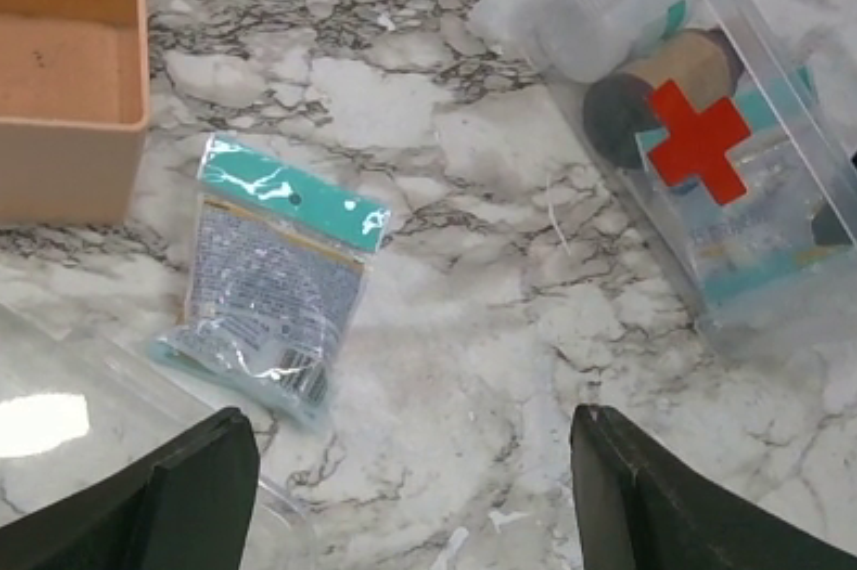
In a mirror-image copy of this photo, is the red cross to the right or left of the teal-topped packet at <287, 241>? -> left
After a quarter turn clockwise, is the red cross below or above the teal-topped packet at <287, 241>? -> below
